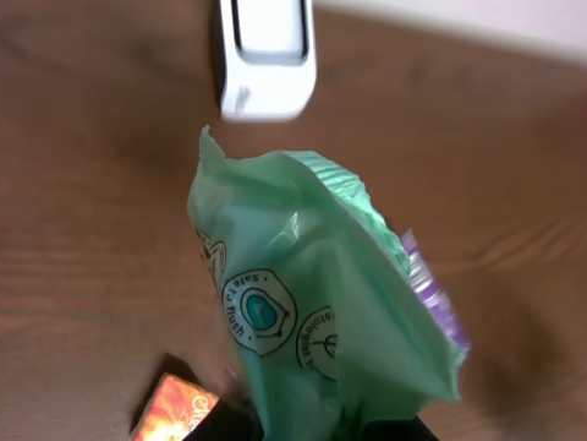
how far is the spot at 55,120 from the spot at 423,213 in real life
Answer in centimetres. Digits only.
36.3
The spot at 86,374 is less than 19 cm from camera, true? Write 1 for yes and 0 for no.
0
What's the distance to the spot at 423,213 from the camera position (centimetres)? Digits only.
44.0
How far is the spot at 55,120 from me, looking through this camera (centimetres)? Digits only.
32.2
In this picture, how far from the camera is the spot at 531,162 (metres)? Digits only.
0.530
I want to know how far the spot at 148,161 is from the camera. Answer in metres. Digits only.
0.342
